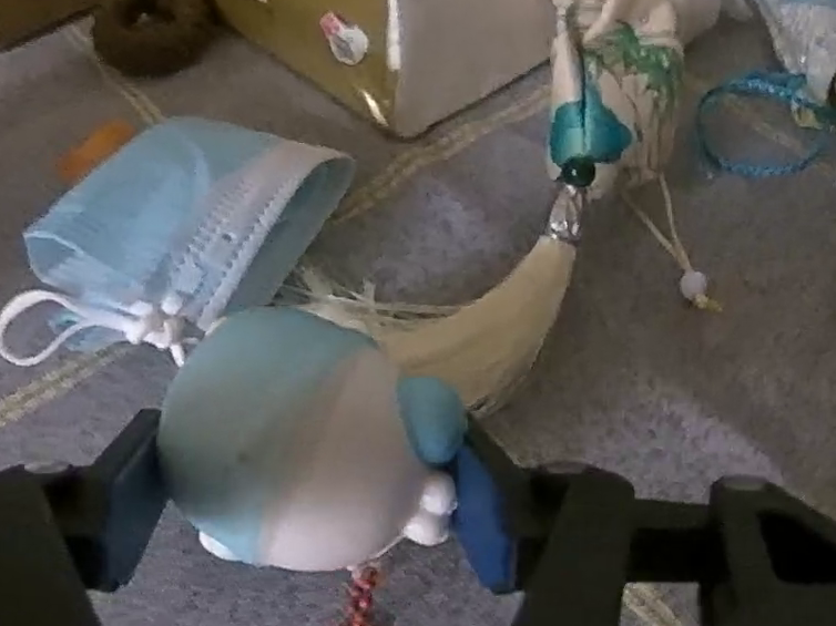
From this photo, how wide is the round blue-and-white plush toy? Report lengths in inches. ~1.9 inches
